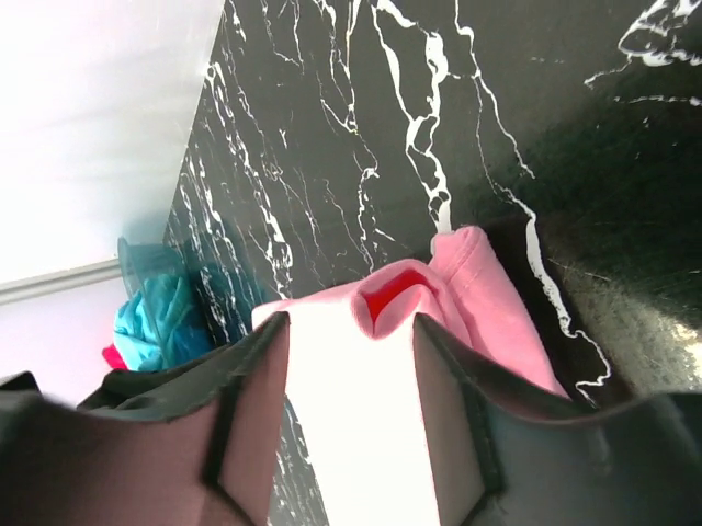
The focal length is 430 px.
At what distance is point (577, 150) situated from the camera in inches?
5.78

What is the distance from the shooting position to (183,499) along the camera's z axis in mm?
62

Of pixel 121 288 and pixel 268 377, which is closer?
pixel 268 377

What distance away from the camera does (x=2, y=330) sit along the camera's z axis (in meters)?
0.723

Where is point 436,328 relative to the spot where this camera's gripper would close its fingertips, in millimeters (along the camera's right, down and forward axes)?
(25, -2, -24)

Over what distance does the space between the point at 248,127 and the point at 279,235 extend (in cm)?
9.6

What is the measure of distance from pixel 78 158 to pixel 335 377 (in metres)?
0.411

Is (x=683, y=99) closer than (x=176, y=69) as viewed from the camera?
Yes

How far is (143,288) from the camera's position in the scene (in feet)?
2.236

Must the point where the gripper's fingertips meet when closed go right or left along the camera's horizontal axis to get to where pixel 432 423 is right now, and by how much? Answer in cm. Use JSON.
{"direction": "right", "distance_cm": 2.2}

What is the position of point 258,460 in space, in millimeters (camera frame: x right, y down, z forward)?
(-22, 45, 98)

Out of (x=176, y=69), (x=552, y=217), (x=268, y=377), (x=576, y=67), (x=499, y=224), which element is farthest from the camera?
(x=176, y=69)

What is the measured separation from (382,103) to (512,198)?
0.091 meters

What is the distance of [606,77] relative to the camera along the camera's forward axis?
13.4cm

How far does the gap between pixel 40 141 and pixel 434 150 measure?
1.373 ft

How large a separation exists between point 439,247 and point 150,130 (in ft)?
1.375

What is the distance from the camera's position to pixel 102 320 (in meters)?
0.800

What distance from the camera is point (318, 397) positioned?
272mm

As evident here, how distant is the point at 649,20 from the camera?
0.121 meters

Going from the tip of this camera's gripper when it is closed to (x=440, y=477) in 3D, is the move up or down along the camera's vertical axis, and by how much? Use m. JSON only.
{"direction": "down", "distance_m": 0.032}

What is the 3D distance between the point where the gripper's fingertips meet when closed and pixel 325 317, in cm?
8.7

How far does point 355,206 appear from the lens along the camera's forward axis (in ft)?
0.869

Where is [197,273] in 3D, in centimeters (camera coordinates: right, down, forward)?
(-23.8, 0.9, 64.9)

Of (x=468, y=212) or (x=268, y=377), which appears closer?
(x=268, y=377)

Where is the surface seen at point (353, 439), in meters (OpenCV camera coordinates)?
(-0.001, 0.103, 0.256)

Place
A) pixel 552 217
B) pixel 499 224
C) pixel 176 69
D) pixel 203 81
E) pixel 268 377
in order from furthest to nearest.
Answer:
pixel 203 81
pixel 176 69
pixel 499 224
pixel 552 217
pixel 268 377

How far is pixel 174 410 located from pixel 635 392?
0.154 meters
